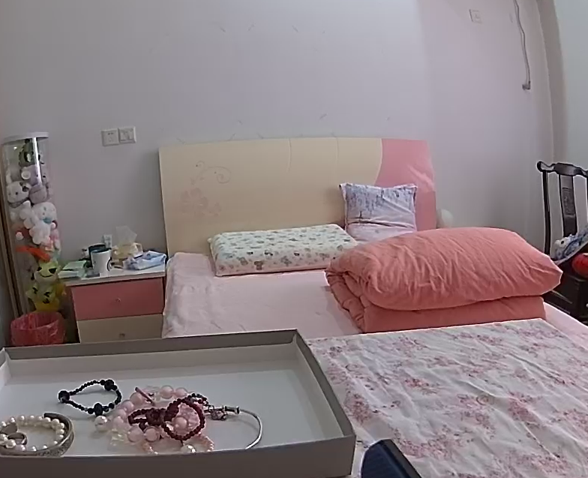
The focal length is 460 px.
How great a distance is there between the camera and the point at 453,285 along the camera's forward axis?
1280 mm

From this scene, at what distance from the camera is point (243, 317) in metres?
1.465

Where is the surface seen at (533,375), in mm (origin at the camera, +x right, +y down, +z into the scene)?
(268, 129, 439)

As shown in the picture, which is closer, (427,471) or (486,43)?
(427,471)

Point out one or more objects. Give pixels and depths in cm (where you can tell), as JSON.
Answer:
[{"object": "pink flowered cloth", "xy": [510, 412], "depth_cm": 37.2}, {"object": "thin silver bangle", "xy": [250, 425]}, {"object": "black bead bracelet", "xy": [93, 396]}, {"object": "white pearl bracelet", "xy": [22, 425]}, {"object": "shallow grey box tray", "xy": [156, 473], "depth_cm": 26.1}]

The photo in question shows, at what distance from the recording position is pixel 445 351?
1.662 feet

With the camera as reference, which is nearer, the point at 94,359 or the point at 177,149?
the point at 94,359

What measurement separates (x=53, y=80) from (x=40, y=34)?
0.936ft

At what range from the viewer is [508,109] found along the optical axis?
2.718 metres

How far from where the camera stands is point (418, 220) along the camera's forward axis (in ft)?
8.155

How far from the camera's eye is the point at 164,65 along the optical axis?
2.218 meters

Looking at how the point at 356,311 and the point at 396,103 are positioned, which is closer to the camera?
the point at 356,311

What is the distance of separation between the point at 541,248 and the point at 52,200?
3099mm

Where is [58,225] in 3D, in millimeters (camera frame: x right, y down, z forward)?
(-1215, -98, 2199)

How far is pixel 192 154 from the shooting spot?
2258 mm

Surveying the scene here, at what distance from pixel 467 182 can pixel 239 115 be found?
1411 millimetres

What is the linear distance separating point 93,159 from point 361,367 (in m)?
2.117

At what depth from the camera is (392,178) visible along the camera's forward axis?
2493mm
